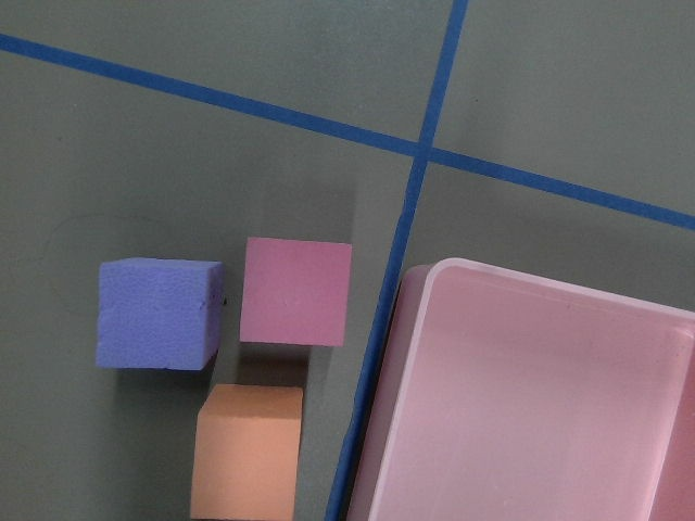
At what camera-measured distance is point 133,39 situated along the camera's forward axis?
0.330 metres

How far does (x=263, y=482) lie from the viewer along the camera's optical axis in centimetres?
29.4

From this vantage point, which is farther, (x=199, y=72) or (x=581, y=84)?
(x=581, y=84)

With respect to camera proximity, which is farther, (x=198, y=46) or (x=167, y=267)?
(x=198, y=46)

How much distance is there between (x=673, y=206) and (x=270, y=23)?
0.317m

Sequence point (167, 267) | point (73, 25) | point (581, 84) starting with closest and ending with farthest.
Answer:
1. point (167, 267)
2. point (73, 25)
3. point (581, 84)

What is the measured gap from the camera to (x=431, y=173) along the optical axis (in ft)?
1.154

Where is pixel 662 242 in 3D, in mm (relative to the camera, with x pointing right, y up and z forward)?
(233, 12, 369)

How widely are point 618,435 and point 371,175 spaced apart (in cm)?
26.7

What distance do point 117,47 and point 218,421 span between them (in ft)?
0.819

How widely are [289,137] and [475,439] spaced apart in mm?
252

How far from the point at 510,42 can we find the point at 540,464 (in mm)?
305

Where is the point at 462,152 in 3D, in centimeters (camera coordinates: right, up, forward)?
(8.0, 7.5, 35.3)

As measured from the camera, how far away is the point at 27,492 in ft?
1.122

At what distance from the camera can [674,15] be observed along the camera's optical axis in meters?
0.359

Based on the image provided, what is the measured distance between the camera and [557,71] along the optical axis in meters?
0.355

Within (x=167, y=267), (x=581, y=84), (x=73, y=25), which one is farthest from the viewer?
(x=581, y=84)

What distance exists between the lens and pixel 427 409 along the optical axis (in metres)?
0.359

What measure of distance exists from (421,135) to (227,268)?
16.4 centimetres

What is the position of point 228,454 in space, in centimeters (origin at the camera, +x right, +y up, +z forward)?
(-6.9, -11.4, 29.1)

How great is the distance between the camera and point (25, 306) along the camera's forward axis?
0.335 m

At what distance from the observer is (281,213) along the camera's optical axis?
0.345 metres

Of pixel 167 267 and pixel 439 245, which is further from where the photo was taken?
pixel 439 245
